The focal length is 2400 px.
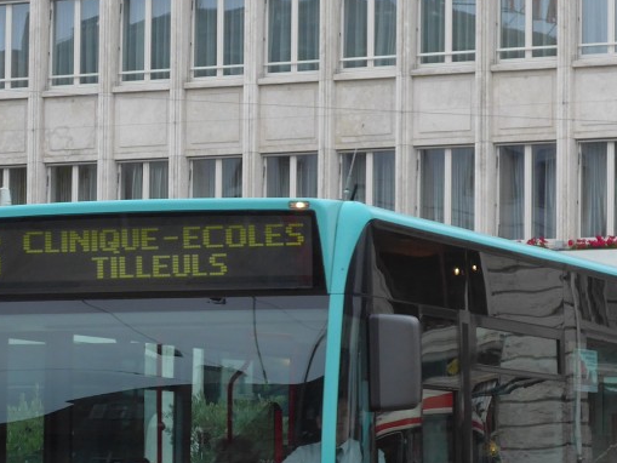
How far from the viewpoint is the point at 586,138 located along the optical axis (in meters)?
39.9

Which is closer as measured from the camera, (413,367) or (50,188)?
(413,367)

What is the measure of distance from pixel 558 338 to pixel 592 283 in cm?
72

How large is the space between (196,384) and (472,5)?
2996cm

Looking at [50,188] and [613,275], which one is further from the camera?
[50,188]

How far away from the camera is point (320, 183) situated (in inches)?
1634

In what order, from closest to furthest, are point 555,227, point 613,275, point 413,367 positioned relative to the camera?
point 413,367 < point 613,275 < point 555,227

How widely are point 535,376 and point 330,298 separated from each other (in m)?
2.50

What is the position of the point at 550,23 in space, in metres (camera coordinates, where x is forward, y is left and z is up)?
(40.38, -4.05, 3.47)

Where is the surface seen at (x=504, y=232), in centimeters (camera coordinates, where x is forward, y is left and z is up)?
(4040, -330, -1)

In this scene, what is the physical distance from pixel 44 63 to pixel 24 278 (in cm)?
3212

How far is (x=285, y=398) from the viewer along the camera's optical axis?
11.4 meters

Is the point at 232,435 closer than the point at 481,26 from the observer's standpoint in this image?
Yes

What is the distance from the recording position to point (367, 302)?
1166 centimetres

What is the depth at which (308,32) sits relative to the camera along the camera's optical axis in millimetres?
41936

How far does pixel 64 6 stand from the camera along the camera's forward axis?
144 ft

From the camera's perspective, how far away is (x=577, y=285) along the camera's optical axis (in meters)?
14.4

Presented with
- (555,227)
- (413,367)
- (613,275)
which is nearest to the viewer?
(413,367)

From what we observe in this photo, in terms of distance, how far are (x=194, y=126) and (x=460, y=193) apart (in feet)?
16.7

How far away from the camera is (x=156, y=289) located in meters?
11.8

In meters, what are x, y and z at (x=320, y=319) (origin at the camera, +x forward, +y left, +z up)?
(11.47, -0.06, -0.42)

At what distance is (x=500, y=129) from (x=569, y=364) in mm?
26450

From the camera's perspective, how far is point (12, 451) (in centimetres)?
1174
